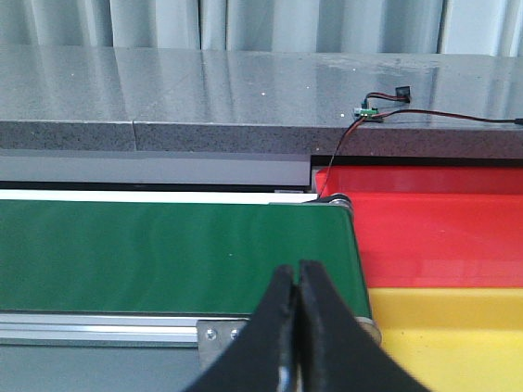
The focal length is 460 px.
Which way should I jog the tool to line it up with the red tray near 436,226, left or right?
Right
Could you tell me the side and height adjustment to line the gripper up with the yellow tray near 507,347?
Right 0.159 m, then down 0.177 m
So how far away from us is the yellow tray near 507,347 in this picture?
0.353 m
how much further forward from the gripper tips to the red tray near 436,226
0.377 m
